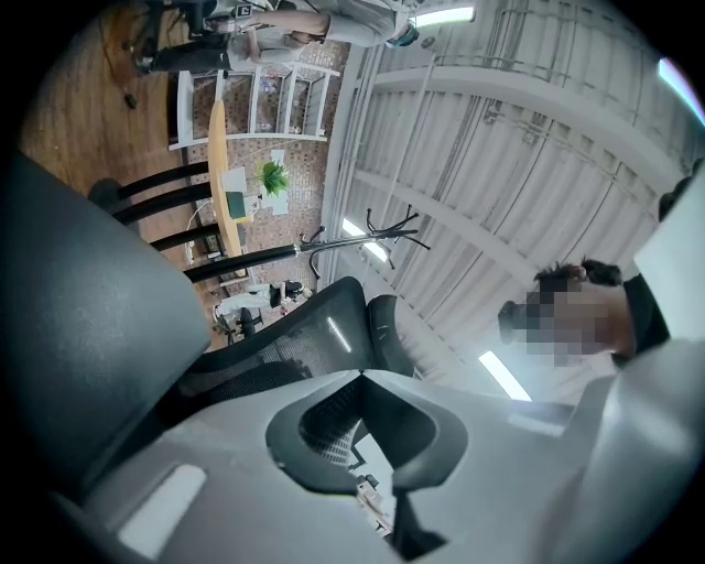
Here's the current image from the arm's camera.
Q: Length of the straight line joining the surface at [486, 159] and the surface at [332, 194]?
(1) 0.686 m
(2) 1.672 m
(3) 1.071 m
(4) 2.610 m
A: 4
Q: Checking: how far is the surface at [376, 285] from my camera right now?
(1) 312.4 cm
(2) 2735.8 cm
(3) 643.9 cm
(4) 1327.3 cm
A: 1
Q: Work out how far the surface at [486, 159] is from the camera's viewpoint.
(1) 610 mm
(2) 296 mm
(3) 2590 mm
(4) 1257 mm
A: 4
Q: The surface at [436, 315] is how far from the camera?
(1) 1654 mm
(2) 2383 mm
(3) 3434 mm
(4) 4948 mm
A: 2
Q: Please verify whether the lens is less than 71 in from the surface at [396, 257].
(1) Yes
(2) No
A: 2
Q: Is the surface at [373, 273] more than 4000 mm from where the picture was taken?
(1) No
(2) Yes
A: 1
